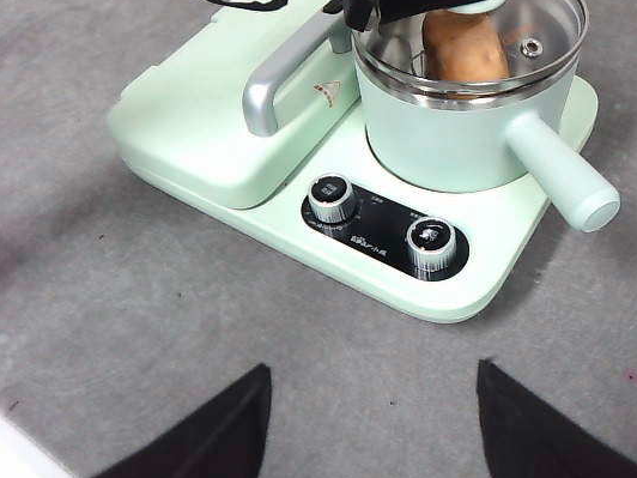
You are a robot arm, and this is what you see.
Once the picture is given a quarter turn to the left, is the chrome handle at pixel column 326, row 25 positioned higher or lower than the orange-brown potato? lower
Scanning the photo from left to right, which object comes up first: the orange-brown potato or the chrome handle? the chrome handle
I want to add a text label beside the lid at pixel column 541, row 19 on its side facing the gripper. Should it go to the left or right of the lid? left
